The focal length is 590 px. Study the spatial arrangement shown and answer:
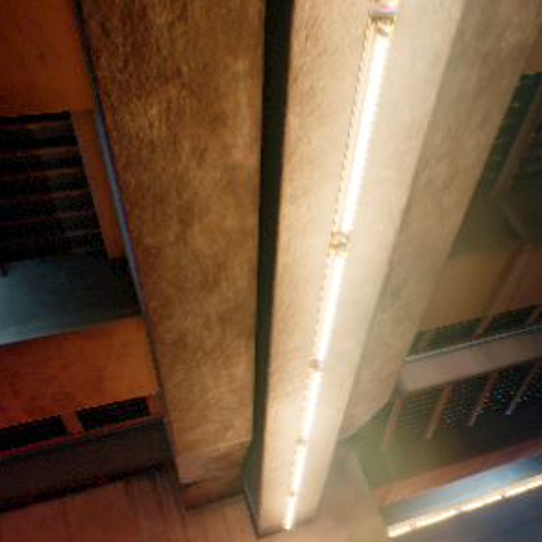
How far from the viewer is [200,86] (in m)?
5.91

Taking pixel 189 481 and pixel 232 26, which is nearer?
pixel 232 26

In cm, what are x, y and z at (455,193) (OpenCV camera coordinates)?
(246, -97, 790)

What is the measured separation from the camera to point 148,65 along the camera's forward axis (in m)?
5.66

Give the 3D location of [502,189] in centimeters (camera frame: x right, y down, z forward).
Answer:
(446, -150, 1141)

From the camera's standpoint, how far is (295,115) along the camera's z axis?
562 centimetres

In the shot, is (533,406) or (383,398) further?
(533,406)

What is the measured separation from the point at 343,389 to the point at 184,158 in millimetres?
4836

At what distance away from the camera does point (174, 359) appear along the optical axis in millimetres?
8709

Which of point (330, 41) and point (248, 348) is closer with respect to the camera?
point (330, 41)

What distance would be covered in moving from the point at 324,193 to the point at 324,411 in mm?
4844

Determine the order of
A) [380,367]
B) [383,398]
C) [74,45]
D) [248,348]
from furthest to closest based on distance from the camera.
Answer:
[383,398] > [380,367] > [248,348] > [74,45]

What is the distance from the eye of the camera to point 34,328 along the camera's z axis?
896 centimetres

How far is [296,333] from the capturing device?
8028mm

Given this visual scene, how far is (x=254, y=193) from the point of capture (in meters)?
6.95

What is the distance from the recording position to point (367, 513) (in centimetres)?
1464

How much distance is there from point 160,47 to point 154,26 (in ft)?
0.54

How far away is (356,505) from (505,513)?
101 feet

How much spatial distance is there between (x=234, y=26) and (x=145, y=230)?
2.30 m

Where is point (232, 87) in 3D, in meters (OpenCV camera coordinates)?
(-0.30, -1.59, 6.00)

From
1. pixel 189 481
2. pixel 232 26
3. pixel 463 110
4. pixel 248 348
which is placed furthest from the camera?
pixel 189 481

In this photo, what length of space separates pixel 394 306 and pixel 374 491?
11.8m

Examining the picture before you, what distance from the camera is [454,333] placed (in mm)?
16036
